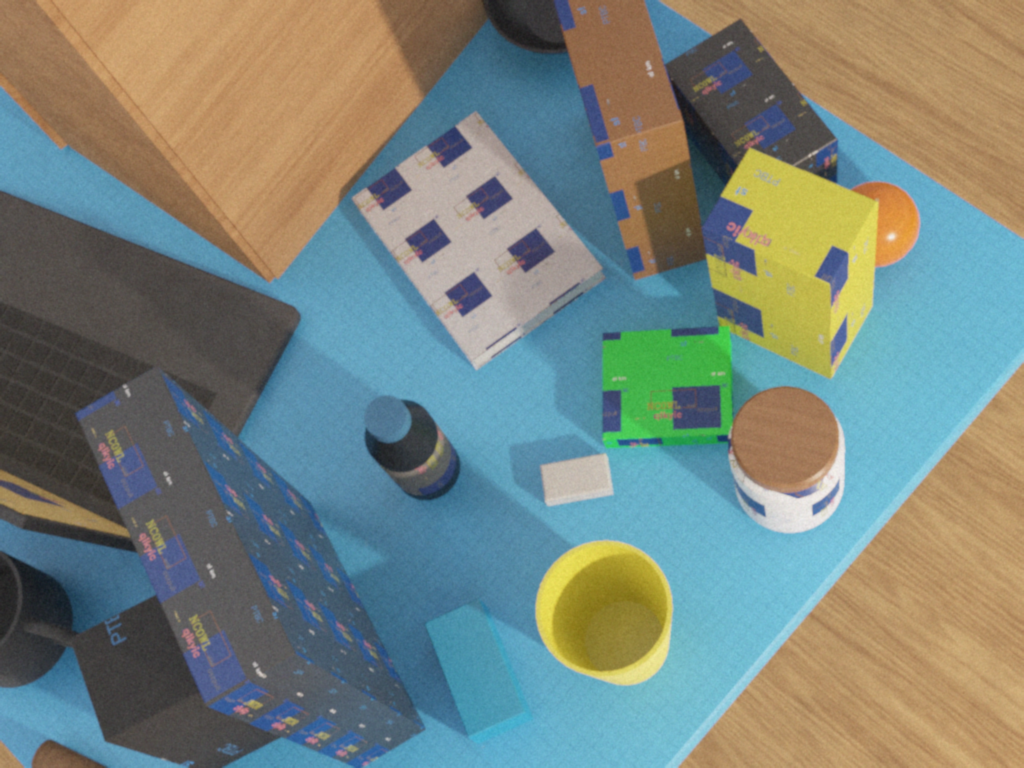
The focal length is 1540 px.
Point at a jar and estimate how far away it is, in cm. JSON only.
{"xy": [787, 459], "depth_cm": 99.2}
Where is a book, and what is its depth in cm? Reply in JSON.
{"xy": [478, 240], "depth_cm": 119.2}
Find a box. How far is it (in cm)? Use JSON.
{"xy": [246, 577], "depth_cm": 84.0}
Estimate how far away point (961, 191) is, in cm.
189.9
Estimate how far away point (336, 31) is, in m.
1.119
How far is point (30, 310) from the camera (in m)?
1.257
